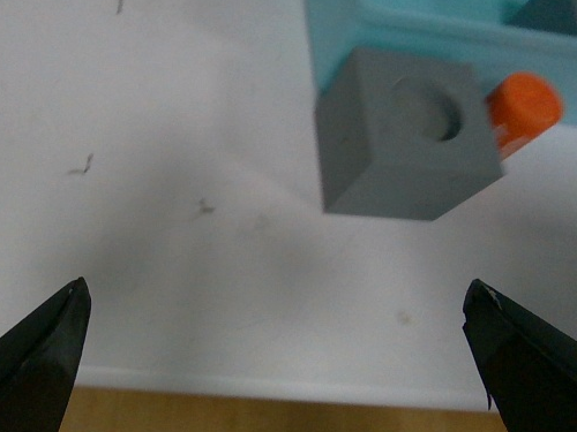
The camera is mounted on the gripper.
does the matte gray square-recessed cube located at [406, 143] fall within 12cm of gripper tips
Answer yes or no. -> No.
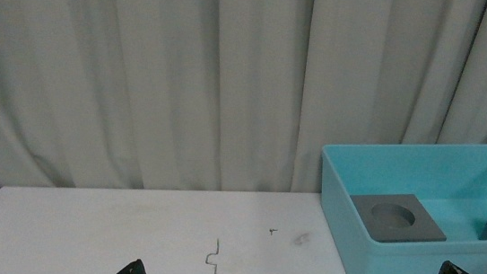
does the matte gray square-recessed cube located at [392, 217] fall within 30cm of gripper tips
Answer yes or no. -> No.
